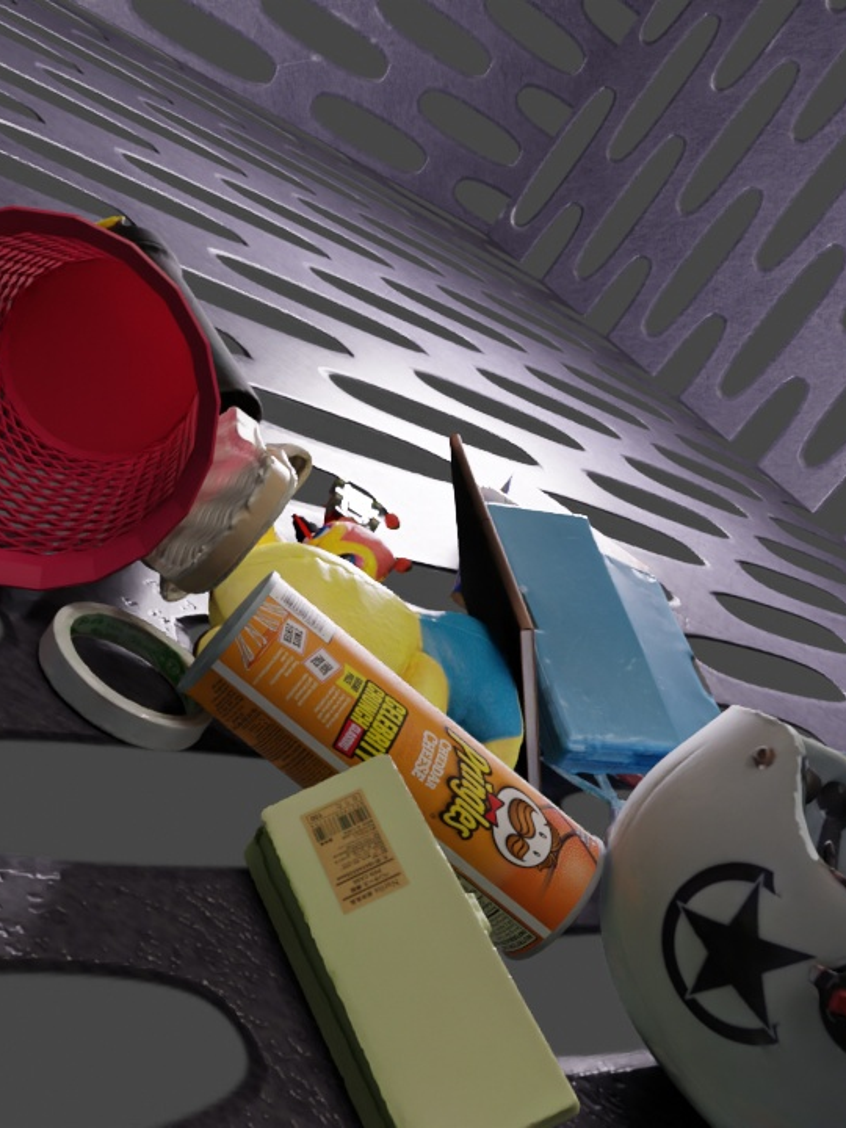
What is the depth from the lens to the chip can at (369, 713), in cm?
71.2
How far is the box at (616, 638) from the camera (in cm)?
97.7
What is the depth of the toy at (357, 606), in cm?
83.5
